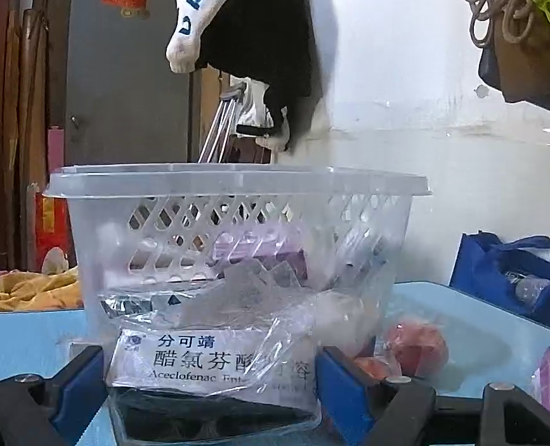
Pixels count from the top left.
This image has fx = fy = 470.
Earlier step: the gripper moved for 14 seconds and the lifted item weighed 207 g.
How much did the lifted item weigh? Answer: The lifted item weighed 207 g.
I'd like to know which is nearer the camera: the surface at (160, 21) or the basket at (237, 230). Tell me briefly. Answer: Should be the basket at (237, 230).
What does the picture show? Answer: A gripper faces a bagged medicine box in front of a clear plastic basket on a blue table, with a blue bag to the right and things hanging behind.
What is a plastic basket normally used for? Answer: It is used for storing and carrying small items.
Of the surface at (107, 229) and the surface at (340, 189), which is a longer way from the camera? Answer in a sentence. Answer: The farther one is the surface at (340, 189).
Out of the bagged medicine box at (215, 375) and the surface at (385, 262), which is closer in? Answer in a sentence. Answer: The bagged medicine box at (215, 375) is the nearer one.
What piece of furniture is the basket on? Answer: Table
